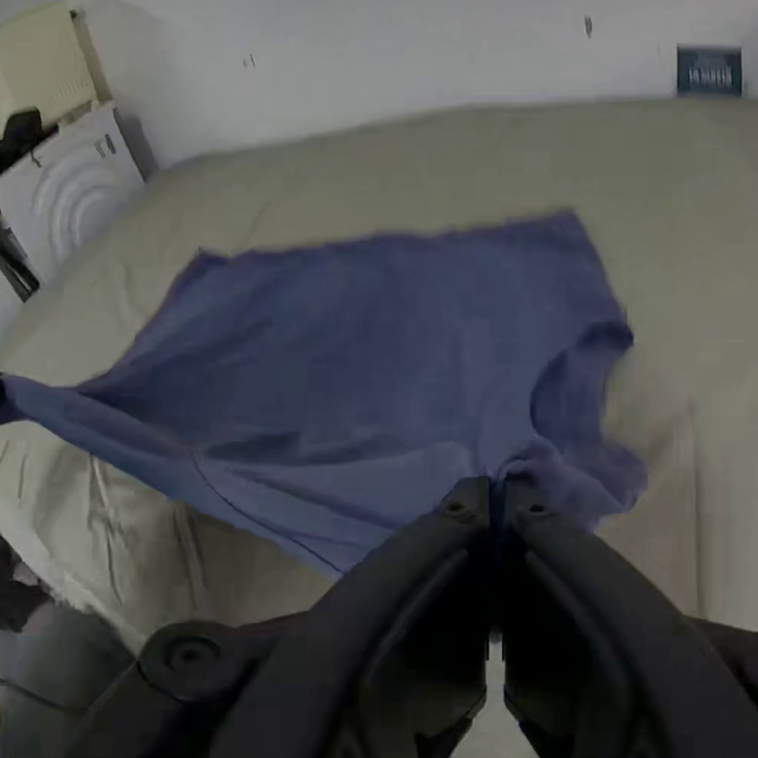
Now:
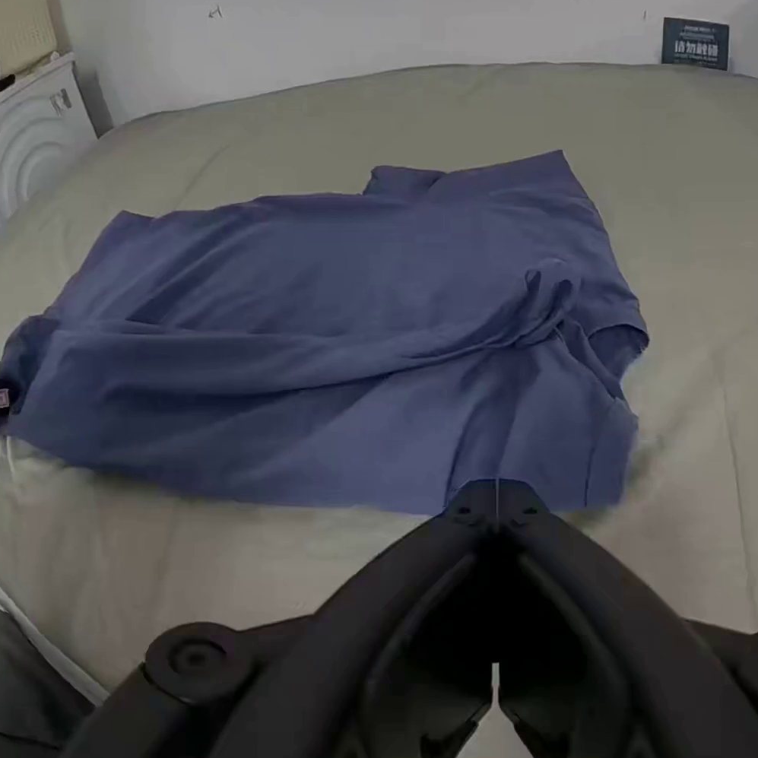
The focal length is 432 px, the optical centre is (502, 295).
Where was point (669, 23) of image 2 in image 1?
[682, 52]
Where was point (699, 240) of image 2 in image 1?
[692, 286]
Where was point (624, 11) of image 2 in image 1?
[638, 43]
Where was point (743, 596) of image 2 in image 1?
[701, 588]
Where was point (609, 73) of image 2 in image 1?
[626, 108]
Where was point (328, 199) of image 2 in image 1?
[373, 256]
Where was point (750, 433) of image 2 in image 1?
[718, 458]
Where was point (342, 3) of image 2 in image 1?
[371, 48]
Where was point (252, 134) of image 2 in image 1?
[296, 182]
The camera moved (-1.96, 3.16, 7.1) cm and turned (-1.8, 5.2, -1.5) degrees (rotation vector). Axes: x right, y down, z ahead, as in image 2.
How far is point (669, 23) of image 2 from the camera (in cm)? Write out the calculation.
Match in image 1: (682, 52)
Lens distortion: too large to triangulate
Estimated depth ≈ 86.9 cm
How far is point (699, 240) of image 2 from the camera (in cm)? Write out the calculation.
Match in image 1: (692, 286)
Lens distortion: too large to triangulate
Estimated depth ≈ 35.8 cm
